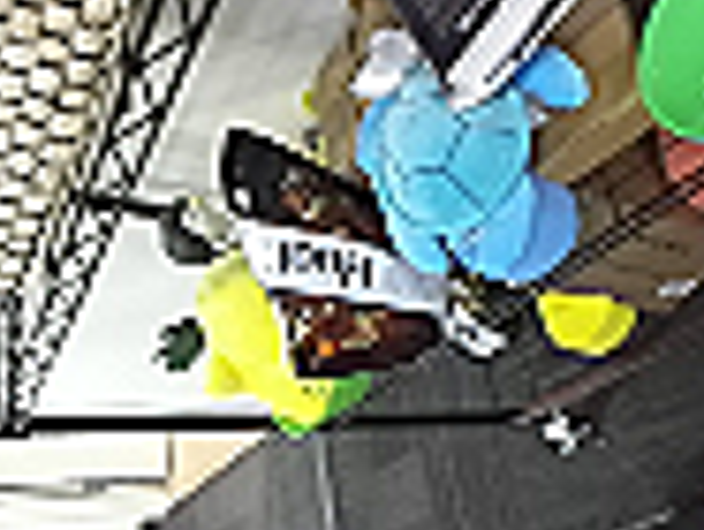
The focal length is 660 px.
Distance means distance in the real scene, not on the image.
How far is it from the spot at pixel (291, 526) over to the spot at pixel (329, 458)?
32.9 centimetres.
Give me the range from the camera to the spot at pixel (329, 458).
211.5 centimetres.
What's the range from the camera to the spot at pixel (238, 64)?
89.5 centimetres.
